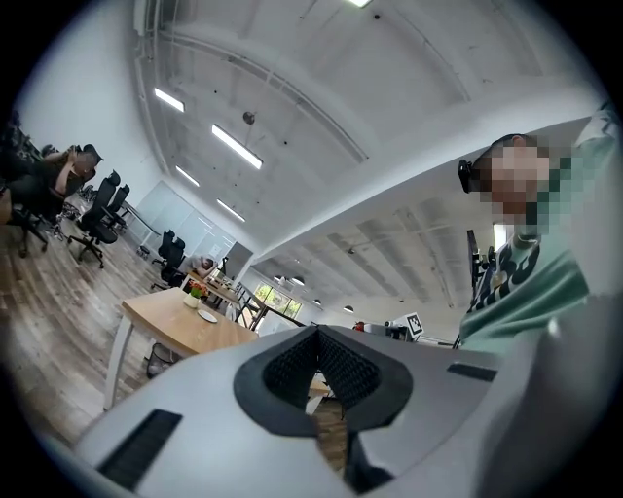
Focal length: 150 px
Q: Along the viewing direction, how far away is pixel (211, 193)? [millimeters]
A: It's about 5235 millimeters away.
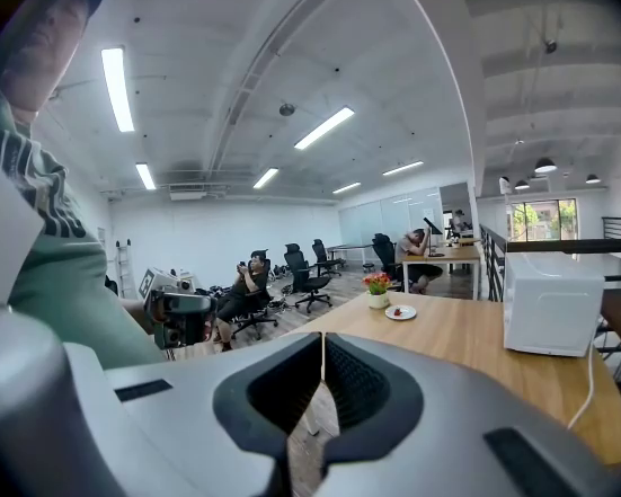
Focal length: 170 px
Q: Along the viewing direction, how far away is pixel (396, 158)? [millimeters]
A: It's about 4875 millimeters away.
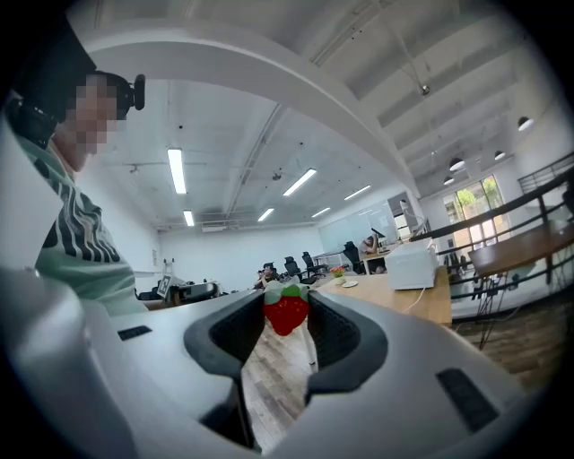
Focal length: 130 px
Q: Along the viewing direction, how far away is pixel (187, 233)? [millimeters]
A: It's about 4840 millimeters away.
